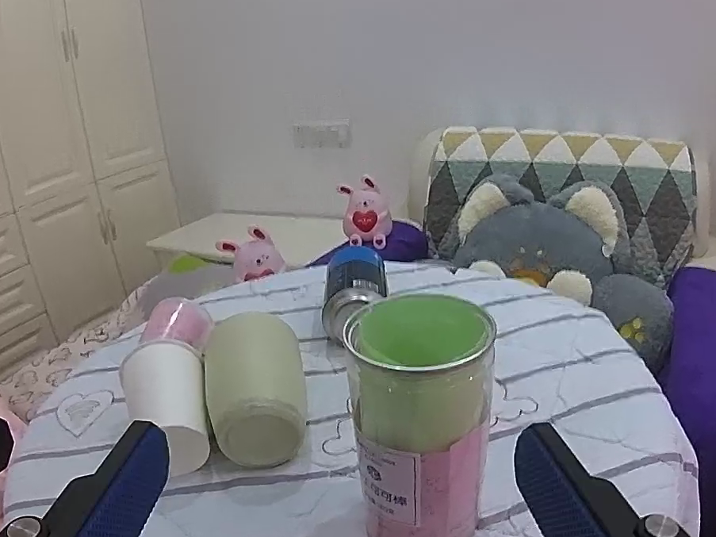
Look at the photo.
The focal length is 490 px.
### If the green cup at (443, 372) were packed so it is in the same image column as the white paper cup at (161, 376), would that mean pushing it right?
no

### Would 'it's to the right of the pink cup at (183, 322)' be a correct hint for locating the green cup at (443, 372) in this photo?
yes

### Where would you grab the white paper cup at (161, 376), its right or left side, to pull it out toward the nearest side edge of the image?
left

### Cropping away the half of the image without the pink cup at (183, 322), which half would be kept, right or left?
left

